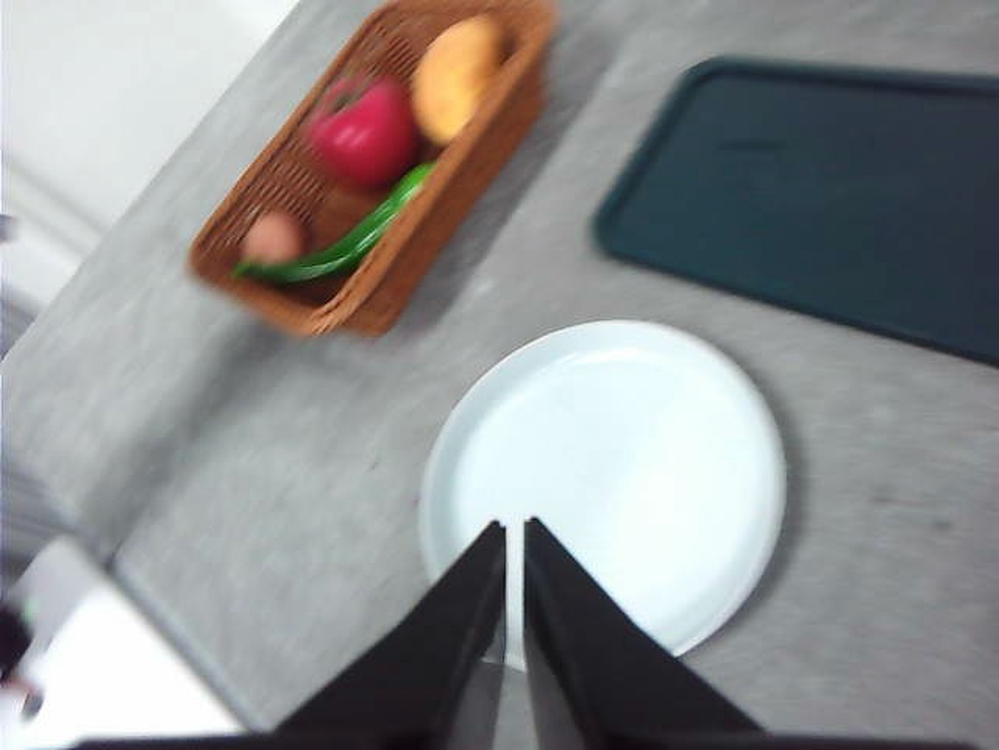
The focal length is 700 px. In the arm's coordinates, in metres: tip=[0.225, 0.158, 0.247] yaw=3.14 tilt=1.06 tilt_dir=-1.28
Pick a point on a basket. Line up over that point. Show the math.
Basket: at (470, 172)
Where the gripper would land: (761, 733)
Gap right in the image ≈ -0.115 m
Gap up in the image ≈ 0.343 m
Image right, in the arm's axes = (cos(yaw), sin(yaw)) = (cos(3.14), sin(3.14)) = (-1.000, 0.002)
Image up, in the arm's axes = (-sin(yaw), cos(yaw)) = (-0.002, -1.000)
Move = gap right × image right + gap up × image up = -0.115 × (-1.000, 0.002) + 0.343 × (-0.002, -1.000) = (0.114, -0.343) m
New position = tip + move = (0.225, 0.158) + (0.114, -0.343) = (0.339, -0.185) m
Distance to move = √(0.114² + (-0.343)²) = 0.361 m
Lined up before the move (within 0.02 m)? 0.361 ≥ 0.02, so no
